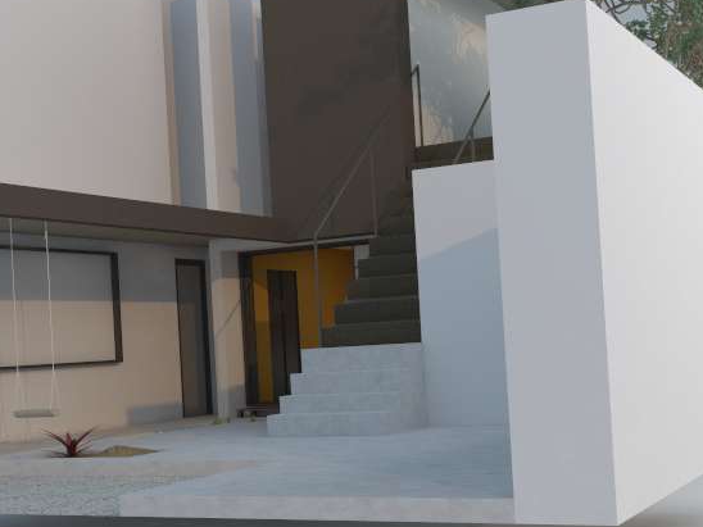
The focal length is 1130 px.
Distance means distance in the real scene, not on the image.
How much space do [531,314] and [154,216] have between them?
6687 millimetres

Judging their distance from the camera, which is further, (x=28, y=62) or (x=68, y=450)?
(x=28, y=62)

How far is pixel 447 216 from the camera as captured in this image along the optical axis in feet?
32.1

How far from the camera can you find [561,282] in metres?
5.06

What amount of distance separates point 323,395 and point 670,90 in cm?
446

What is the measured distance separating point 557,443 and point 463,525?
13.7 feet

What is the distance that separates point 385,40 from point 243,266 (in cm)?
348

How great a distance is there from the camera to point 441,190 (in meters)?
9.82

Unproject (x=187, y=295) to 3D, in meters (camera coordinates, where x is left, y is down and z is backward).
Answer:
(2.09, 0.42, -14.78)

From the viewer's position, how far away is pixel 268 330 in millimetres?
14742

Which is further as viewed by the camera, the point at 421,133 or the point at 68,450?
the point at 421,133

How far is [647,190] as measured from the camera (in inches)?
226

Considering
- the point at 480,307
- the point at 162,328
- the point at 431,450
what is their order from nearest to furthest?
1. the point at 431,450
2. the point at 480,307
3. the point at 162,328

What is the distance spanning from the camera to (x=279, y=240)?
1305 cm

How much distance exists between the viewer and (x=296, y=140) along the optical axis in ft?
43.1

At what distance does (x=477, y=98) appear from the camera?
1438 centimetres

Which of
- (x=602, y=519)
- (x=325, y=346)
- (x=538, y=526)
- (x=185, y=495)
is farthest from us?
(x=325, y=346)

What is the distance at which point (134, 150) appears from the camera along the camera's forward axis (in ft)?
46.1

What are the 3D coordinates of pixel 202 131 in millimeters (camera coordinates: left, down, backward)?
(1951, -1731, -15200)

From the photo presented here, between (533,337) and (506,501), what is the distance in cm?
77

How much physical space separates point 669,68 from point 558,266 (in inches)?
75.3

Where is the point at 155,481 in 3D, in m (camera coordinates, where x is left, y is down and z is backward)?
(1.34, 1.50, -7.87)
